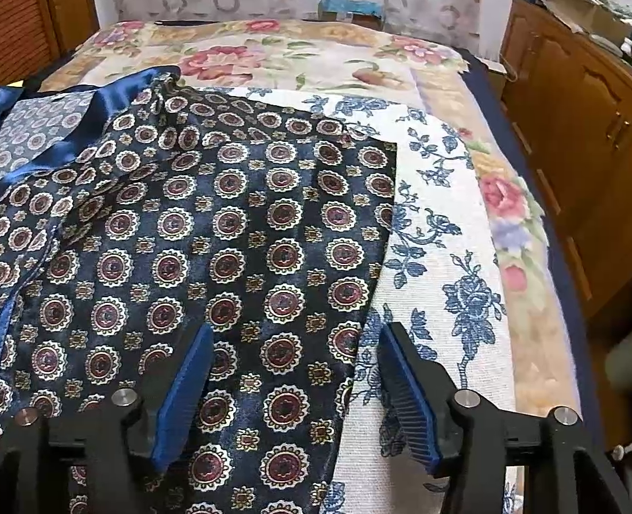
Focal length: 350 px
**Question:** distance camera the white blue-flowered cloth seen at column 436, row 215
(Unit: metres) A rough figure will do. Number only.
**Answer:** 0.18

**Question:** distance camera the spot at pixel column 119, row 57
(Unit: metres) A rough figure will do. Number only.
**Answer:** 0.90

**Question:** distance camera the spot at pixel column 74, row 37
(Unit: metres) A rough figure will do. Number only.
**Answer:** 1.11

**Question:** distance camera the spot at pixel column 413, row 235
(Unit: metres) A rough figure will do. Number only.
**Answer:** 0.17

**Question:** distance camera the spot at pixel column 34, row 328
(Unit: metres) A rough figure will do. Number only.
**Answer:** 0.12

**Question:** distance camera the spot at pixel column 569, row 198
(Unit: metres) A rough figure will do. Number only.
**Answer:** 1.13

